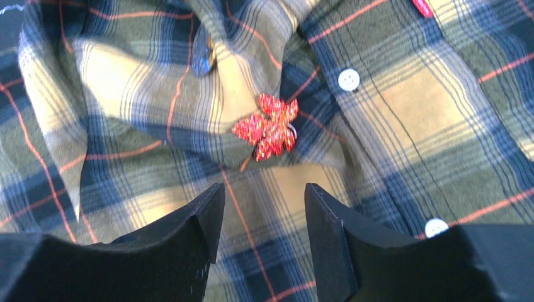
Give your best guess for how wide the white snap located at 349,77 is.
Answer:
13 mm
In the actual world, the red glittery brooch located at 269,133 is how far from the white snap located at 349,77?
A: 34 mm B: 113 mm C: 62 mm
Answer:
C
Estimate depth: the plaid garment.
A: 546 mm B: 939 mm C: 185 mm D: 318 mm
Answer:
C
